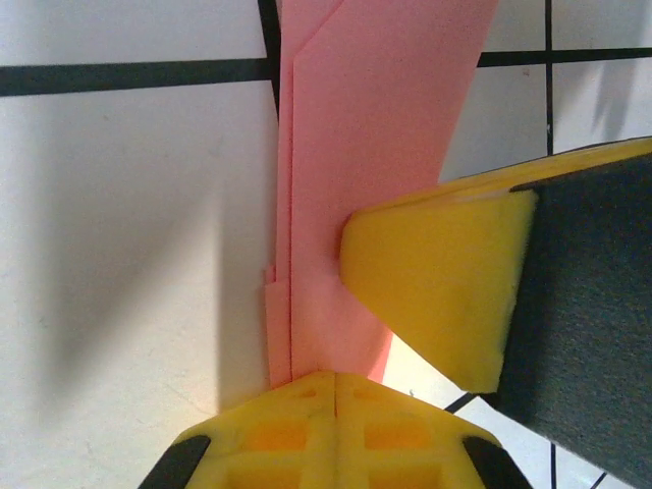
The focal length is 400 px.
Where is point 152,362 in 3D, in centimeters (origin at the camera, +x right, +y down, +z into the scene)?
(-3.1, 2.1, 7.2)

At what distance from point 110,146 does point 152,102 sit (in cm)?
1.0

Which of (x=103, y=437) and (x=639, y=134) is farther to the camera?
(x=639, y=134)

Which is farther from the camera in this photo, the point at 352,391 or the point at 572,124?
the point at 572,124

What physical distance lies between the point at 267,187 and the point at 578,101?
12.7 cm

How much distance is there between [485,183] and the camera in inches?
2.79

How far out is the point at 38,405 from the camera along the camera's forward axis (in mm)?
63

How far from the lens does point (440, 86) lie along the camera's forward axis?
4.02 inches

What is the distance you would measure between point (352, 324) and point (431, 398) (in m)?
0.043

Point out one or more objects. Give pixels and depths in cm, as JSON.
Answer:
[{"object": "paper plane", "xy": [377, 153], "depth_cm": 9.3}]

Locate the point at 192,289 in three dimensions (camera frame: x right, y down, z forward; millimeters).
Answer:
(-24, 8, 75)

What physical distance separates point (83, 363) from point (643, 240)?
8.5 centimetres

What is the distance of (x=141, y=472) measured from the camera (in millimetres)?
74

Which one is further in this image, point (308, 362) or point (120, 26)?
point (308, 362)

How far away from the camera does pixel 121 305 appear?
68 millimetres

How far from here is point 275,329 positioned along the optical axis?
0.275 ft

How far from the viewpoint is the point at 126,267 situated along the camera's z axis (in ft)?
0.223

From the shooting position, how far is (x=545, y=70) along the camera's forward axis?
12.9 centimetres
